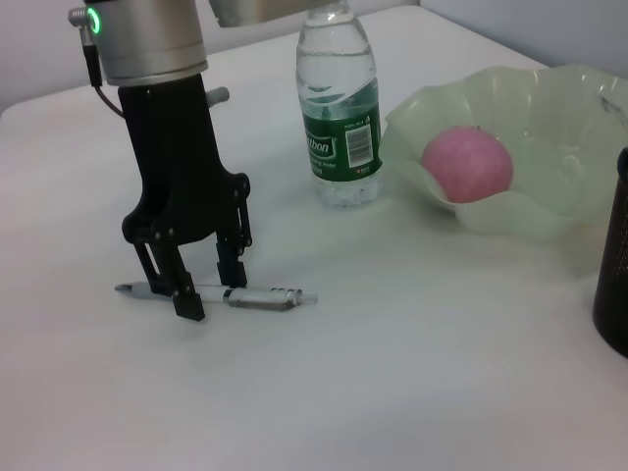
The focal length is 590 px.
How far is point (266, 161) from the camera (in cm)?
56.7
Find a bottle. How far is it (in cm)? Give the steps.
Pixel: (339, 113)
Opposite edges: (300, 107), (378, 98)
Apparent span = sqrt((378 - 300)^2 + (107 - 98)^2) = 79 px
Actual span: about 5.8 cm
Depth = focal length * actual span / apparent span = 590 * 5.8 / 79 = 43.3 cm
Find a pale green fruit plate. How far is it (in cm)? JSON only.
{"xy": [559, 107], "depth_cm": 50.1}
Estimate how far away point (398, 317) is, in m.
0.378
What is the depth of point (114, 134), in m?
0.661
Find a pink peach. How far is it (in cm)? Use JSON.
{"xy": [469, 165], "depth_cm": 42.0}
